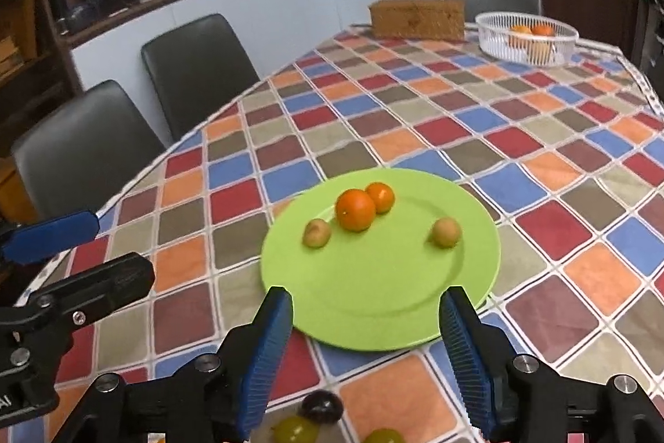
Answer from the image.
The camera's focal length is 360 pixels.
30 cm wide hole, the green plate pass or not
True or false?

true

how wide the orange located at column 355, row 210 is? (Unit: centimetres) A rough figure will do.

4 cm

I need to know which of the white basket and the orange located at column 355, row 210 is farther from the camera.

the white basket

